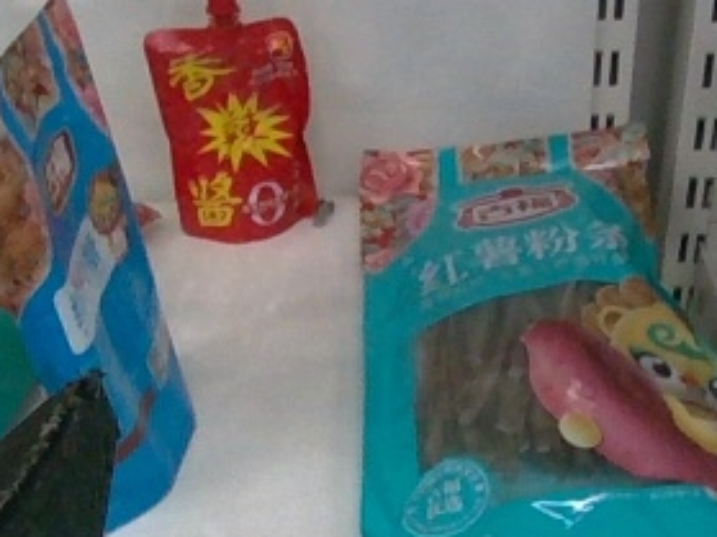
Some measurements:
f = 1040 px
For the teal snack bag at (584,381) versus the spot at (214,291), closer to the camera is the teal snack bag at (584,381).
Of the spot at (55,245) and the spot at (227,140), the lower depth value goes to the spot at (55,245).
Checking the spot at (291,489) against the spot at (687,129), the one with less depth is the spot at (291,489).
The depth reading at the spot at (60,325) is 44.0 cm.
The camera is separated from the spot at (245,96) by 67.0 cm.
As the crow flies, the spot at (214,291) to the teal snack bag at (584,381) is 26.7 cm.
